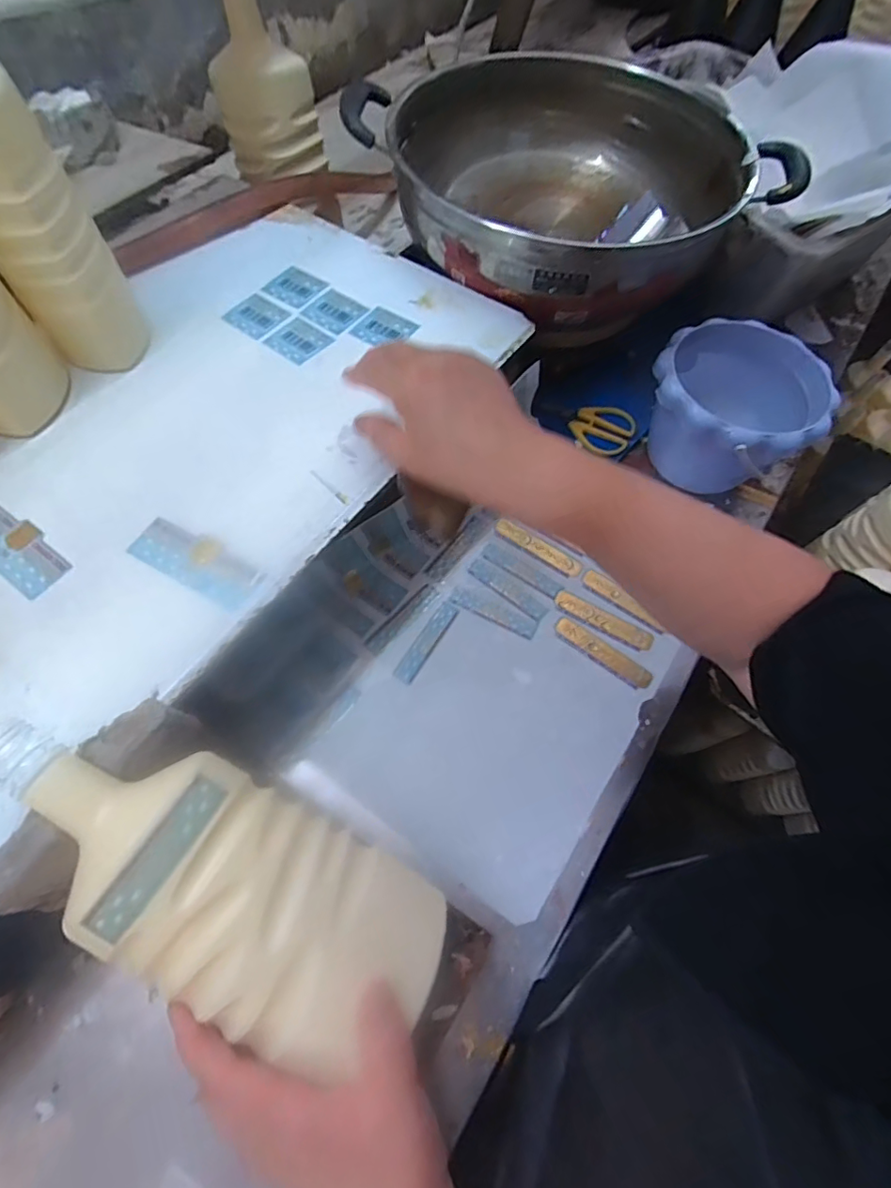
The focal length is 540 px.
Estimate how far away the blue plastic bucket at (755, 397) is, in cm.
53.6
